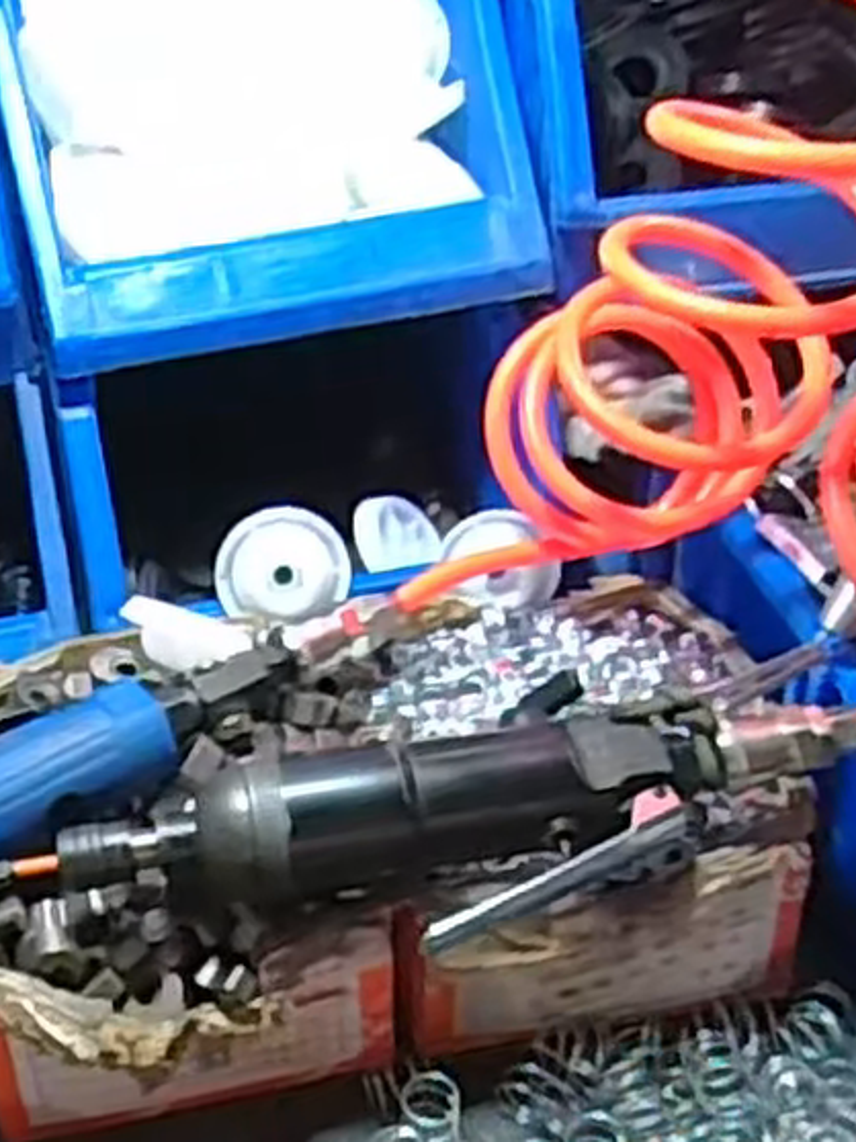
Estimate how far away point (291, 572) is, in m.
0.550
